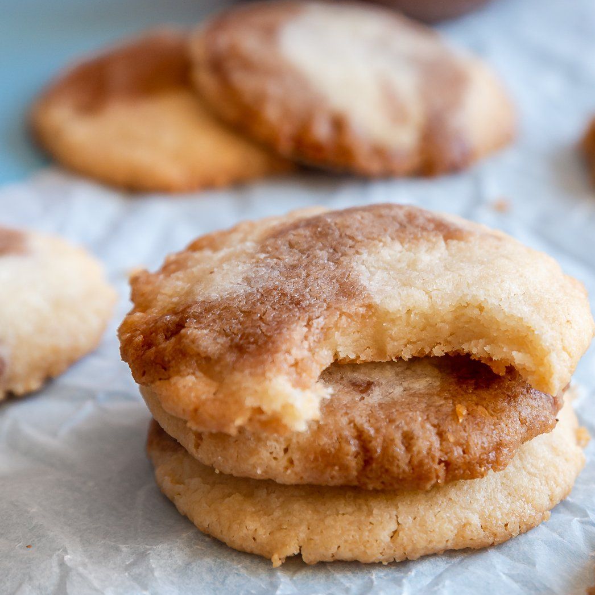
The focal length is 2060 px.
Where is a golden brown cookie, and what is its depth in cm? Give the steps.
Position in the image: (343, 309)
Edge pixels: (119, 334), (584, 288)
Size in pixels = sqrt((584 - 119)^2 + (334 - 288)^2) = 467 px
Real size: about 7.4 cm
Distance = focal length * real size / size in pixels = 2060 * 7.4 / 467 = 32.6 cm
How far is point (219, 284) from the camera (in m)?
0.331
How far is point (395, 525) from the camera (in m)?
0.325
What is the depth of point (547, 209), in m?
0.415
